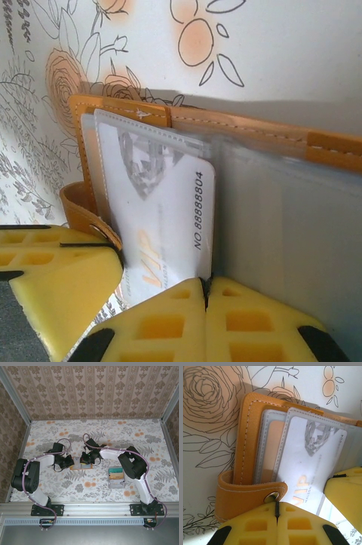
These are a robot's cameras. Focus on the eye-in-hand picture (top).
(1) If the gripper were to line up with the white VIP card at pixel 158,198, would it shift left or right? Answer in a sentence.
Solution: The white VIP card at pixel 158,198 is positioned to the gripper's left.
